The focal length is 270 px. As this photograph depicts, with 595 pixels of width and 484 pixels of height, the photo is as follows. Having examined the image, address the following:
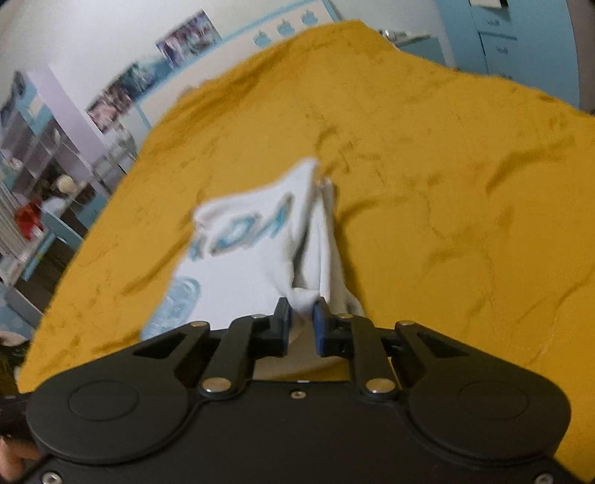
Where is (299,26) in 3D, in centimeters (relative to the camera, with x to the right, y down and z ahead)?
(-0.2, -133.8, 133.9)

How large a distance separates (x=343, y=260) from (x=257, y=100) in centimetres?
111.9

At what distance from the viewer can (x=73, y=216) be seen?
5.246 feet

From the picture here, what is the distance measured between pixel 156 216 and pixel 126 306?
12.34 inches

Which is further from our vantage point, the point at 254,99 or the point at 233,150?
the point at 254,99

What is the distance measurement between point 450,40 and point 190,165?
76.91 inches

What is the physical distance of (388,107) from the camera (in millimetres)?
482

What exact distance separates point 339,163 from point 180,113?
1357mm

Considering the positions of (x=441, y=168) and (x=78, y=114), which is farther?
(x=78, y=114)

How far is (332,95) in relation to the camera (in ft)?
2.280

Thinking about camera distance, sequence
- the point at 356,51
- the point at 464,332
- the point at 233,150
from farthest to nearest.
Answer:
1. the point at 356,51
2. the point at 233,150
3. the point at 464,332

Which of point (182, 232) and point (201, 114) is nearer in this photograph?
point (182, 232)

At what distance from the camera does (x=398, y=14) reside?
129.9 centimetres

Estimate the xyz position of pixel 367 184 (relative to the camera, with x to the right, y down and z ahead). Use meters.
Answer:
(0.084, -0.072, 0.332)

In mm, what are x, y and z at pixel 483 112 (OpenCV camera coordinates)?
(283, -198, 320)

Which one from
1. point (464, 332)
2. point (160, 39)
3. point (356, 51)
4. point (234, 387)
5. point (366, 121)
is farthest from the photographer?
point (160, 39)

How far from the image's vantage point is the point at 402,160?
0.338 meters

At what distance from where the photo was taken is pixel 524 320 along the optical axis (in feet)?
0.426

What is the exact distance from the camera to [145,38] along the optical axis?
1263 mm

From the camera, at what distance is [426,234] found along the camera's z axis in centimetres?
23.2

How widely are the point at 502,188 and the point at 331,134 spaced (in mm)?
351

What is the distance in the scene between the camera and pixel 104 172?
148.8 cm

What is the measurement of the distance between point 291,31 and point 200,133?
90.1 cm
